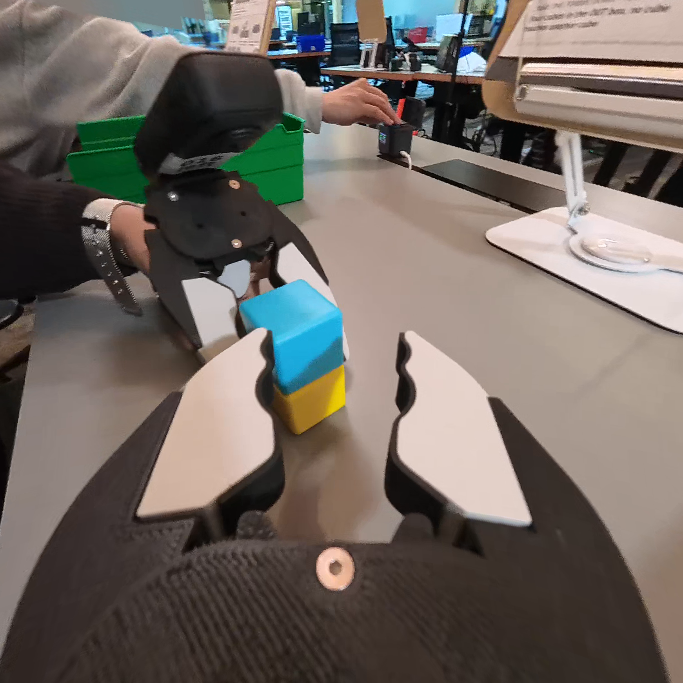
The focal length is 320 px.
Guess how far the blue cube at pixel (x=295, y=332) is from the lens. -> 15.2 centimetres
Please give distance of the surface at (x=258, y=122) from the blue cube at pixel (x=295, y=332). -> 9.3 centimetres
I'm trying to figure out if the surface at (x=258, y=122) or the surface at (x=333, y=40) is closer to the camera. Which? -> the surface at (x=258, y=122)
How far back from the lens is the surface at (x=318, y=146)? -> 74.4 centimetres
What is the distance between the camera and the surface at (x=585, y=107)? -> 24.8 centimetres
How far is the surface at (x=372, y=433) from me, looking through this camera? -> 20.3 centimetres
